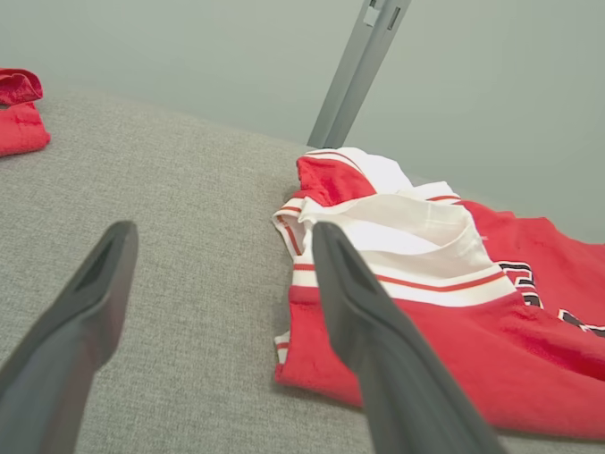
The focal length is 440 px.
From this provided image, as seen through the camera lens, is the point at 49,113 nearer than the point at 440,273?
No

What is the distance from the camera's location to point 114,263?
84mm

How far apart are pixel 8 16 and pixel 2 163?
1.776ft

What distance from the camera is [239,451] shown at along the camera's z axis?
0.19 meters

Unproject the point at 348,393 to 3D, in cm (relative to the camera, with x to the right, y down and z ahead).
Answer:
(2.1, 8.0, 22.1)

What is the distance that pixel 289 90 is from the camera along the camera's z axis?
30.26 inches

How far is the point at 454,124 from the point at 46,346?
2.876 ft

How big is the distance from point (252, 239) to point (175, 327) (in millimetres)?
96

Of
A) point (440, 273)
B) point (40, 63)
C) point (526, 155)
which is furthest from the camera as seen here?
point (526, 155)

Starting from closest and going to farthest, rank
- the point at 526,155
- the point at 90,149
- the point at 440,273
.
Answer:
1. the point at 440,273
2. the point at 90,149
3. the point at 526,155

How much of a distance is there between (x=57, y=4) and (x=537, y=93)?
832 millimetres

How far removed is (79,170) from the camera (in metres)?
0.29

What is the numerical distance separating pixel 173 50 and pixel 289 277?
0.57 metres

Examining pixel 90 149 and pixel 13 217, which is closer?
pixel 13 217

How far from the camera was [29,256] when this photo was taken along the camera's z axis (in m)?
0.22

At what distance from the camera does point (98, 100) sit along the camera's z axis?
1.341ft

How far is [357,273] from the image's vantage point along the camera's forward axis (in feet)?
0.29

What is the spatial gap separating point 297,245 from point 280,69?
519mm

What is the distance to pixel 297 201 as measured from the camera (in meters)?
0.32

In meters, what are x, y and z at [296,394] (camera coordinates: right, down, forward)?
(-0.004, 0.083, 0.223)

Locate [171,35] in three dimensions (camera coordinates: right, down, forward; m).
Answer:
(-0.214, -0.320, 0.684)

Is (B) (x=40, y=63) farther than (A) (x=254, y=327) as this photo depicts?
Yes

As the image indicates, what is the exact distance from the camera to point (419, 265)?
0.28 m
